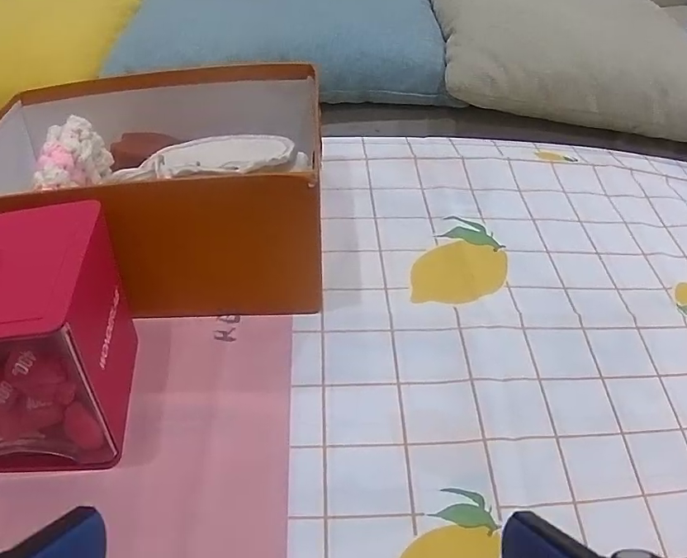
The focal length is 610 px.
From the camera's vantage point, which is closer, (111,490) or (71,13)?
(111,490)

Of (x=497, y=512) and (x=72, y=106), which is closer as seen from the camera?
(x=497, y=512)

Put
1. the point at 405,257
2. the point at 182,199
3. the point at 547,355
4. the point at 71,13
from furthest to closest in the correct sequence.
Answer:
the point at 71,13 → the point at 405,257 → the point at 547,355 → the point at 182,199

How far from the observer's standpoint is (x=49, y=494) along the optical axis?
1.063 ft

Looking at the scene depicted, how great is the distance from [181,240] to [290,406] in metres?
0.128

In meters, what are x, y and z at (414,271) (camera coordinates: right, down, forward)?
(0.055, -0.006, 0.484)

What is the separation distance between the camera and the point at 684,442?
0.357 meters

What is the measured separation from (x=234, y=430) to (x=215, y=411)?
0.020 m

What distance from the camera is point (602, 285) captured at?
0.478m

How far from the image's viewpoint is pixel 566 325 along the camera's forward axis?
439 mm

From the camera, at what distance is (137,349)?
414 mm

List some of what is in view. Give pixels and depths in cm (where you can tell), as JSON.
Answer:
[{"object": "clear cube box", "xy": [19, 341]}, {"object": "worktop", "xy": [564, 349], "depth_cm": 42.2}]

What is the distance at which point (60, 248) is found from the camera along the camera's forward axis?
31.7 centimetres

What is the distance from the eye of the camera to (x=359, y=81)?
2.226 ft

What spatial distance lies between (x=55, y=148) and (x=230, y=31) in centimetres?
34.8

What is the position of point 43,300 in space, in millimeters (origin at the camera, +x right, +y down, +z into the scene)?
(-149, 7, 285)

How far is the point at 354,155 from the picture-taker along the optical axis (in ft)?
2.049

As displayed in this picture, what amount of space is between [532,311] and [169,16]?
1.859 ft
